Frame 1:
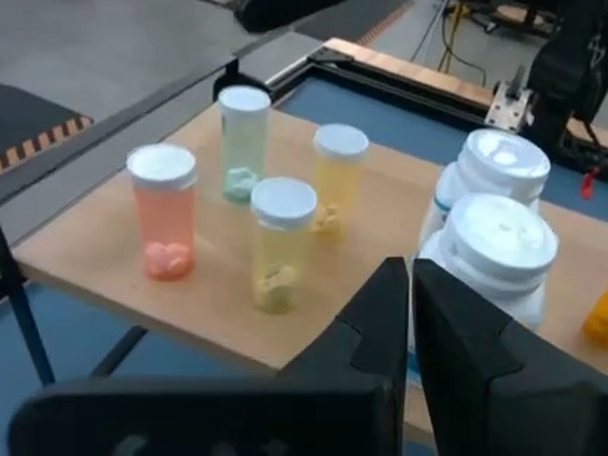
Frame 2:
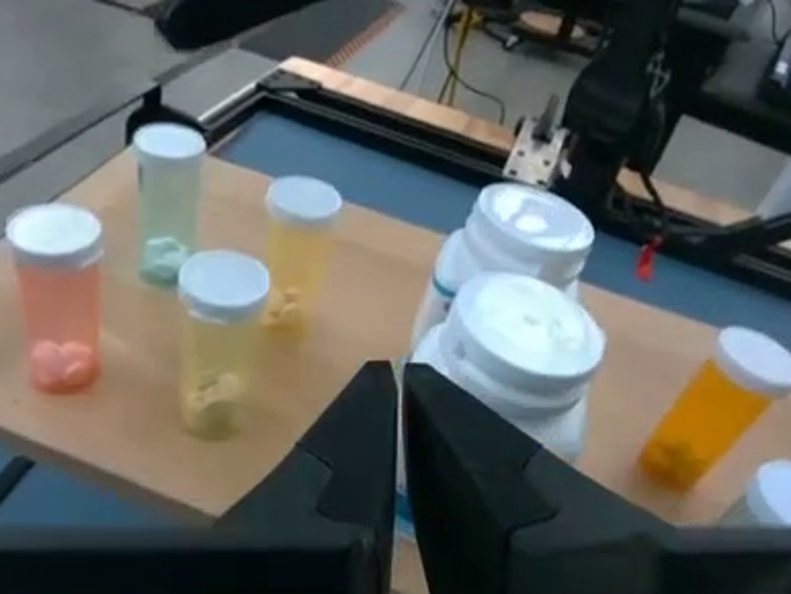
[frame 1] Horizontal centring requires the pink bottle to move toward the right.
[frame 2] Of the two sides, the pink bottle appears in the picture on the left.
